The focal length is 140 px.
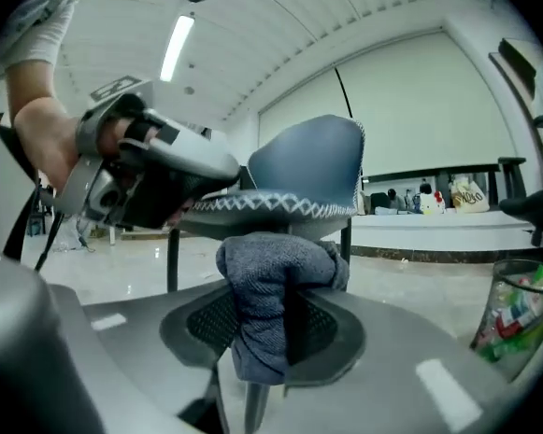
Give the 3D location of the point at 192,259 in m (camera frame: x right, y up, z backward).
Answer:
(-0.704, -0.393, -1.157)

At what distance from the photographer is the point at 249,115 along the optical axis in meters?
2.532

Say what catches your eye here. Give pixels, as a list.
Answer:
- grey knitted cloth (273,260)

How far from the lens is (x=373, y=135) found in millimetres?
1230

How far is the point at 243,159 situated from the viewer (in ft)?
8.730

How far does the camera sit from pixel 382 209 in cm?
123.7

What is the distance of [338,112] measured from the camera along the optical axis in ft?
4.861

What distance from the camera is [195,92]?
6.871 feet

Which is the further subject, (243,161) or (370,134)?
(243,161)

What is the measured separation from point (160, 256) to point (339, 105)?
8.910 feet

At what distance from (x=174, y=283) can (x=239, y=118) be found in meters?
3.508

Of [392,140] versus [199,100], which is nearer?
[392,140]

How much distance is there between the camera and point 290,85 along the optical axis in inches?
74.01

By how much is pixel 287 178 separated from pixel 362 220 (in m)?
1.058

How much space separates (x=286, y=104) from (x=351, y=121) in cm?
242.2

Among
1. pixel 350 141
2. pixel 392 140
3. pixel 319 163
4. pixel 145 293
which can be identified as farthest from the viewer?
pixel 392 140

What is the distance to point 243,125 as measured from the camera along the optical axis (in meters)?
2.676

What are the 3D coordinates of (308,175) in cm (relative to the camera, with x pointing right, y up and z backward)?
(12.8, 14.3, -46.5)
